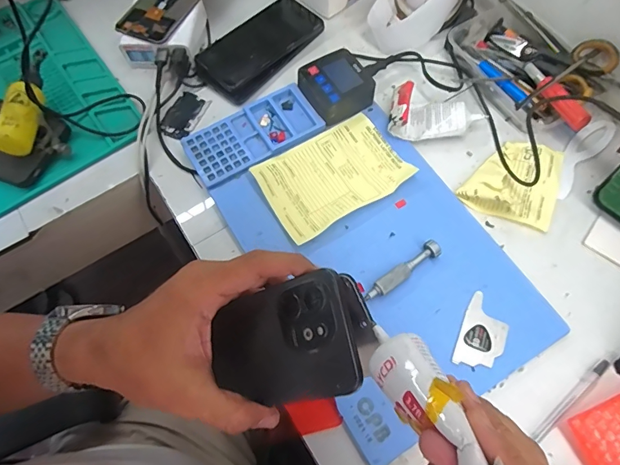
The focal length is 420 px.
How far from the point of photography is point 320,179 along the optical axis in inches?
17.97

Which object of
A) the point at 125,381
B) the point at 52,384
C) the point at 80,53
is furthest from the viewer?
the point at 80,53

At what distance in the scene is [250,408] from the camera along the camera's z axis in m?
0.275

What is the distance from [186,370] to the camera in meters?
0.260

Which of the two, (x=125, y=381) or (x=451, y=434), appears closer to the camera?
(x=451, y=434)

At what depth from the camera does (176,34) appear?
19.78 inches

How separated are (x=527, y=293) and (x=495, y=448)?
0.845 feet

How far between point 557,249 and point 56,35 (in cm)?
65.1

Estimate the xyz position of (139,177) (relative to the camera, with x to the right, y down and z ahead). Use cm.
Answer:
(-19.1, -6.2, 47.5)

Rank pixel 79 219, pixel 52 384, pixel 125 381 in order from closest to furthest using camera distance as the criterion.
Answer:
pixel 125 381 < pixel 52 384 < pixel 79 219

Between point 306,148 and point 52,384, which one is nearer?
point 52,384

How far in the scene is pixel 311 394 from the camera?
0.261 meters

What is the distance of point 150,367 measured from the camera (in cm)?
26.2

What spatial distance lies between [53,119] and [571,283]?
1.884 ft

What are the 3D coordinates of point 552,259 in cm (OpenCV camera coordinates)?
(24.6, 2.8, 43.0)

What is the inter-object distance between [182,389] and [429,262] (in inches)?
10.37

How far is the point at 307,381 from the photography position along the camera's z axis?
0.262 meters

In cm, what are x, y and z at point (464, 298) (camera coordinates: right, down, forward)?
(14.9, 6.4, 40.7)

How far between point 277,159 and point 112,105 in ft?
0.724

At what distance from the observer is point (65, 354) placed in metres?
0.282

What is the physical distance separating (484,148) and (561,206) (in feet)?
0.333

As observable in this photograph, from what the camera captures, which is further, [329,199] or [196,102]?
[196,102]

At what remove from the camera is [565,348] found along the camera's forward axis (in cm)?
39.5
